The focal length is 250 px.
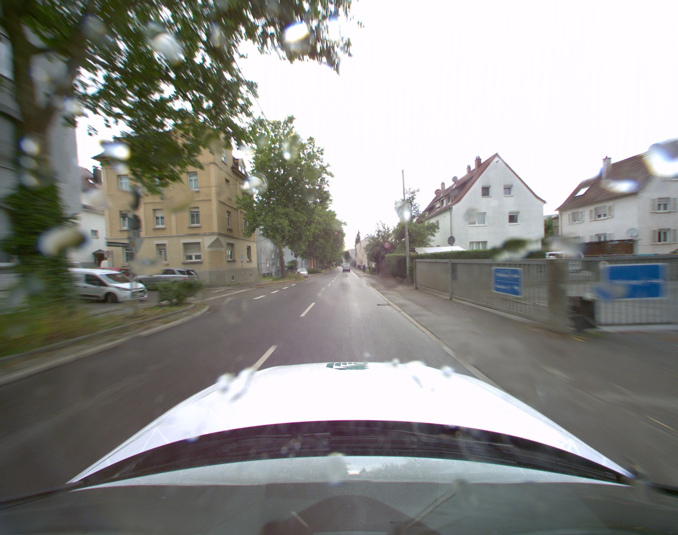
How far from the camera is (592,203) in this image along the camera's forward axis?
27244mm

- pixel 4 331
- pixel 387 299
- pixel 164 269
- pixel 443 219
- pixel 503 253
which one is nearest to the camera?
pixel 4 331

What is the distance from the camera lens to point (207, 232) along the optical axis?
77.1ft

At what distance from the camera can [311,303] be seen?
1074 centimetres

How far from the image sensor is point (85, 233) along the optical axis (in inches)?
1188

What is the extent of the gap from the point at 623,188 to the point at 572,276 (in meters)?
30.7

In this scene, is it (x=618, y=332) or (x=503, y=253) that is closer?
(x=618, y=332)

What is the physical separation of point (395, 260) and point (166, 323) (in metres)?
16.5

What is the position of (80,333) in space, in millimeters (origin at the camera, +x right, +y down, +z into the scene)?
(-5408, 1365, 5202)

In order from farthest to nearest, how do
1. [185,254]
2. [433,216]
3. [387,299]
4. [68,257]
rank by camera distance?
[433,216] → [185,254] → [387,299] → [68,257]

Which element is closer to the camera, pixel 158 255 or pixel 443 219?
pixel 158 255

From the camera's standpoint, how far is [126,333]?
580 cm

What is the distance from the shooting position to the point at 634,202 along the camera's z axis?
23307 millimetres

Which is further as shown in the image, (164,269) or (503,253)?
(164,269)

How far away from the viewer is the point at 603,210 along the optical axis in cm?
2625

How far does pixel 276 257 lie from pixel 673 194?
53451 millimetres

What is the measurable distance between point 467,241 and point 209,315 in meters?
24.1

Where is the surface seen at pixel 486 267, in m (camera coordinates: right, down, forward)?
(4.40, 0.05, 7.80)

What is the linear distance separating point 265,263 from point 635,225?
154 ft

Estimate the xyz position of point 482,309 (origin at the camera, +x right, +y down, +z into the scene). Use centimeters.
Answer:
(435, 133, 792)

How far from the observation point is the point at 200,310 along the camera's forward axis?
9056 mm

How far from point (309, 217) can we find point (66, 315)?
25.1m

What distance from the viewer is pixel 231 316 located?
27.4ft
